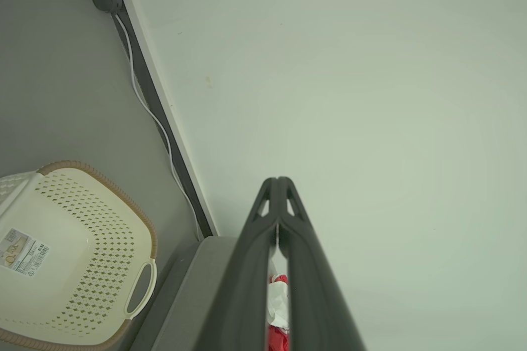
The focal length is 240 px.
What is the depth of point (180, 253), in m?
0.773
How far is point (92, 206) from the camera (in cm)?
41.4
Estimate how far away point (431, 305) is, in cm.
99.4
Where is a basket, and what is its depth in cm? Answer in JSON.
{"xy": [52, 235], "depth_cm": 40.5}
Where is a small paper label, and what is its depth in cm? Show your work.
Pixel: (19, 253)
Edges: (11, 269), (29, 235)
Span in pixels = √((29 − 11)² + (269 − 235)²) = 38 px
Physical span ≈ 5.3 cm
Distance = focal length × physical span / span in pixels = 240 × 5.3 / 38 = 33.5 cm
